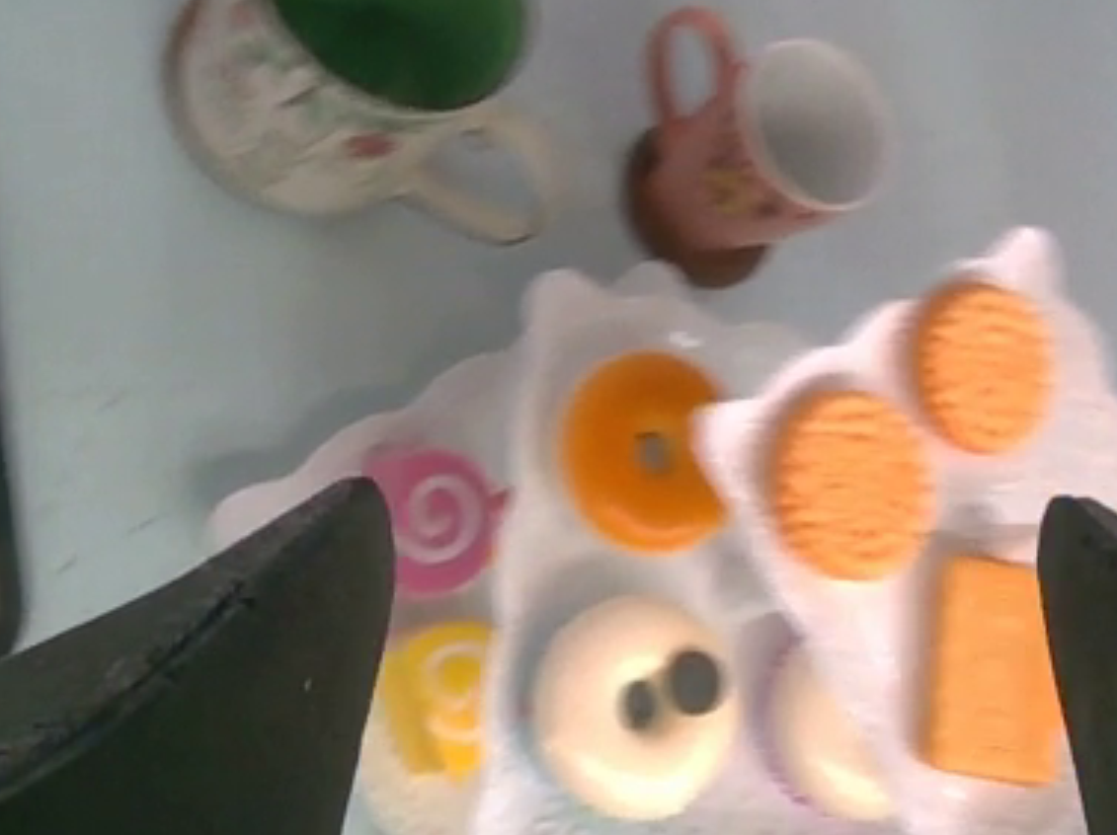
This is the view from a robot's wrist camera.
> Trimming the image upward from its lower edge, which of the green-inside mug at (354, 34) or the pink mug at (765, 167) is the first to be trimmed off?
The pink mug.
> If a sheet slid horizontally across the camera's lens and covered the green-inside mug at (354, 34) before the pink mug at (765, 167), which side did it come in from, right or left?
Left.
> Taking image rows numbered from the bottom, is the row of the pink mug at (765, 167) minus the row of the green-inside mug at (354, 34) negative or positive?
Negative.
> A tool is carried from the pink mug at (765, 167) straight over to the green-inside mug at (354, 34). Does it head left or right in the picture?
Left.
